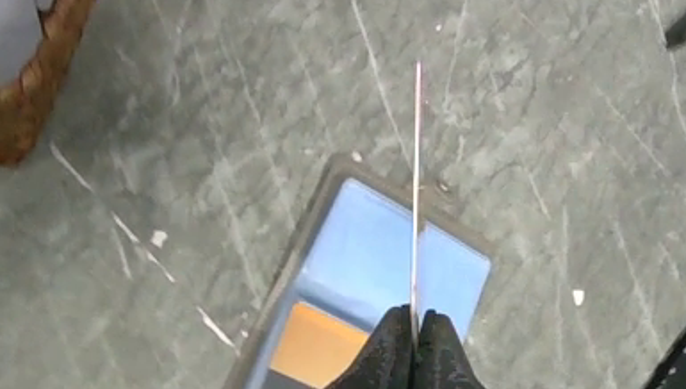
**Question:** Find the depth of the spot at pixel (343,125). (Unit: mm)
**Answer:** Around 423 mm.

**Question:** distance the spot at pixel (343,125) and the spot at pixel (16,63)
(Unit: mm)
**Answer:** Around 156 mm.

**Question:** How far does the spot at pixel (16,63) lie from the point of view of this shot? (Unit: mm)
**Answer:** Around 366 mm.

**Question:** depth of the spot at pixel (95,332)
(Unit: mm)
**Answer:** Around 360 mm.

